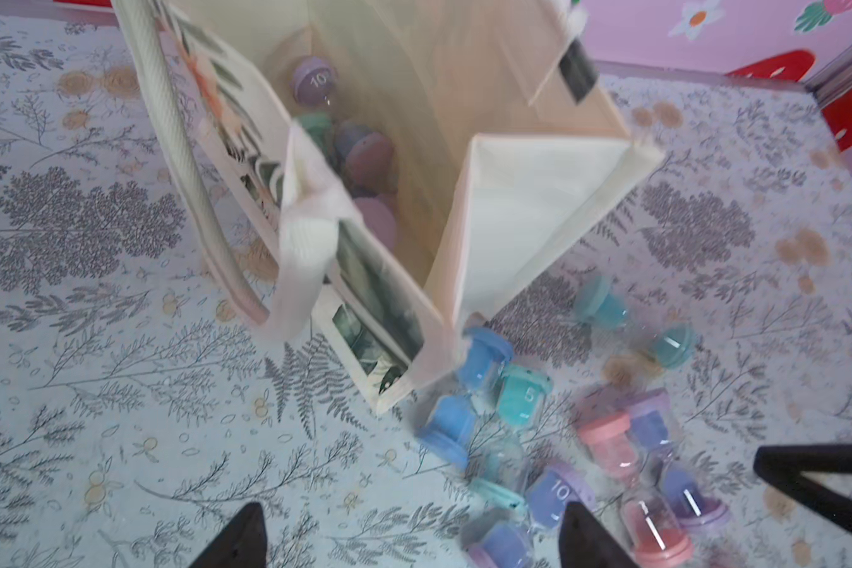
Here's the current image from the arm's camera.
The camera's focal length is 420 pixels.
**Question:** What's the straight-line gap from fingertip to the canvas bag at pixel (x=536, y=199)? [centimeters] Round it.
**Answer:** 11 centimeters, roughly.

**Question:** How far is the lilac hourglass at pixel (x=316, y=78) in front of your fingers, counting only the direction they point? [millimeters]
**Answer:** 330 millimeters in the pointing direction.

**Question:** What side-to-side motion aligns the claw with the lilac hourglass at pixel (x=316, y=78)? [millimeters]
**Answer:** Probably 87 millimeters left.

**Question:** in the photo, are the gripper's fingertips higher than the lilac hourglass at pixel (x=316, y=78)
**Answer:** No.

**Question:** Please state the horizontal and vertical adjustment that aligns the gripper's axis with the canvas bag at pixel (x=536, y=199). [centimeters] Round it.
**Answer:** Shift 4 centimeters right and 4 centimeters up.

